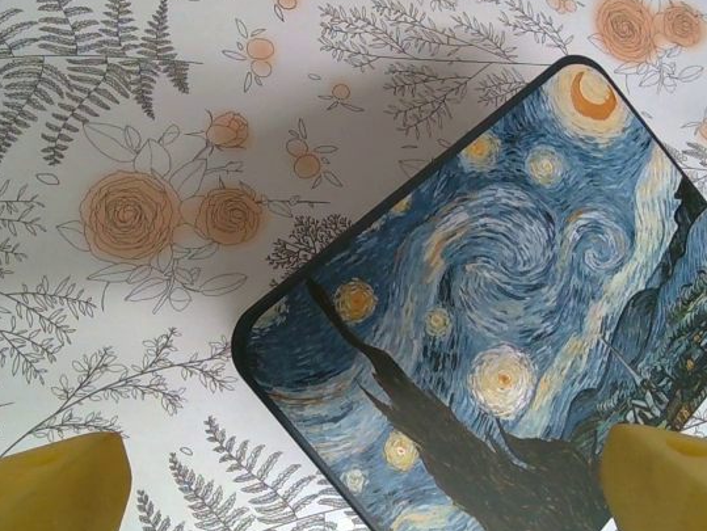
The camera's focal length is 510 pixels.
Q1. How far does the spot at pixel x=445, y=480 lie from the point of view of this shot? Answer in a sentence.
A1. The depth is 15.5 centimetres.

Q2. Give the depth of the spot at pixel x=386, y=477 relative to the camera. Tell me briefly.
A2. 15.1 centimetres from the camera.

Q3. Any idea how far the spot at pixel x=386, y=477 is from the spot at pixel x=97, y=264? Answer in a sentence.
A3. I get 14.6 centimetres.

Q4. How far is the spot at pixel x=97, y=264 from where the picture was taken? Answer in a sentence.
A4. The camera is 21.2 centimetres from the spot at pixel x=97, y=264.

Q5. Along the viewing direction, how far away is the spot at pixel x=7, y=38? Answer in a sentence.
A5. It's 21.8 centimetres away.

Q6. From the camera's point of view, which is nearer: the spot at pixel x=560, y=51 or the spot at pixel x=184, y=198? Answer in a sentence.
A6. The spot at pixel x=184, y=198 is closer.

